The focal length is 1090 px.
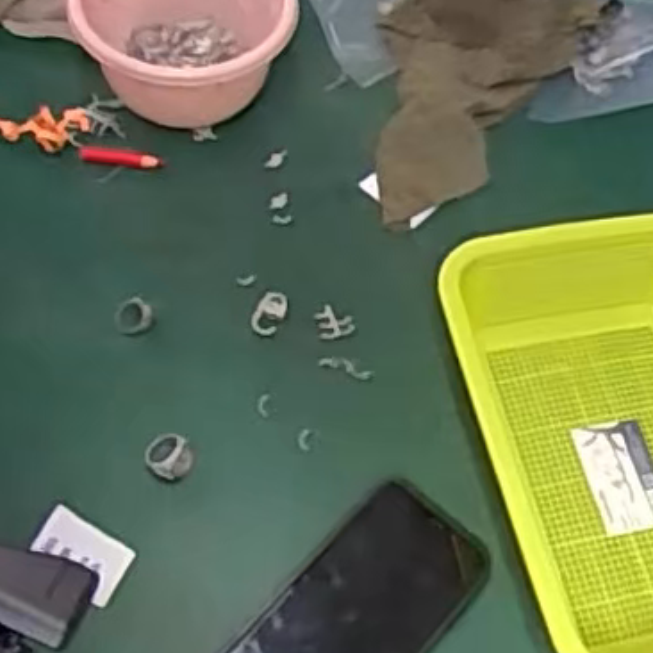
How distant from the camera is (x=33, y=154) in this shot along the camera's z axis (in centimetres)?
74.1

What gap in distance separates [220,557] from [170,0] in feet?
1.265

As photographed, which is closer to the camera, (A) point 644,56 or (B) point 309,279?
(B) point 309,279

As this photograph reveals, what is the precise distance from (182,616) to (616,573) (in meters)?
0.239

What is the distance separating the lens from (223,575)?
601mm

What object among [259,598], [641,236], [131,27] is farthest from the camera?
[131,27]

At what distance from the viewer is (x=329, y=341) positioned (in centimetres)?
68.4

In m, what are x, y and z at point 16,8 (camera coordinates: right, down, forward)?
(-0.223, -0.230, 0.786)

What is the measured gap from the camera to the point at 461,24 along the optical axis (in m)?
0.802

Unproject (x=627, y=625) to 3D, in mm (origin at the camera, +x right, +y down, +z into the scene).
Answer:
(164, 162, 601)

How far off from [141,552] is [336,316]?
0.605 feet

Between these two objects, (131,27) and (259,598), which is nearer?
(259,598)

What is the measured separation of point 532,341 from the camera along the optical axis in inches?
27.31

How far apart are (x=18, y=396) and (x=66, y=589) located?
0.286m

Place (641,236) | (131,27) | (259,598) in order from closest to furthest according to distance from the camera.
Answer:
(259,598), (641,236), (131,27)

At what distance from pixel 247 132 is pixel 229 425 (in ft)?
0.708

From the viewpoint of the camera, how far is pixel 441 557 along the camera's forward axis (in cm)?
61.1

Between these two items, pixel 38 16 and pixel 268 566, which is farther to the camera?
pixel 38 16

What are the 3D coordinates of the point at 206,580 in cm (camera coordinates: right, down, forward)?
(-6.4, 13.5, 60.0)

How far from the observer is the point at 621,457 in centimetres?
65.1

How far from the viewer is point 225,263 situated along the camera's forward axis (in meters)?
0.702

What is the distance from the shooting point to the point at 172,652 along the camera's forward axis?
1.900 ft

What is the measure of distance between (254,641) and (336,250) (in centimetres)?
25.4
